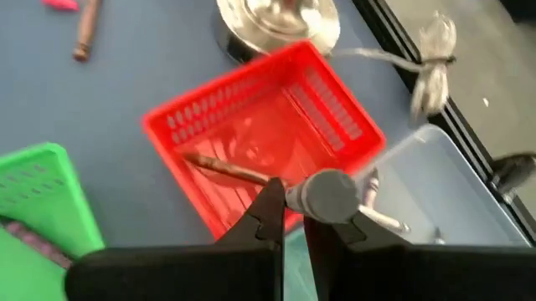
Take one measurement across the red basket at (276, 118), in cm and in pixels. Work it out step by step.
Actual span ~ 10.6 cm
Opposite edges: (233, 71), (288, 182)
Span in the image = sqrt((288 - 233)**2 + (182 - 71)**2) = 124 px
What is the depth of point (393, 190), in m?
0.269
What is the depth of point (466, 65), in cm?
156.2
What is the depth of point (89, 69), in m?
0.232
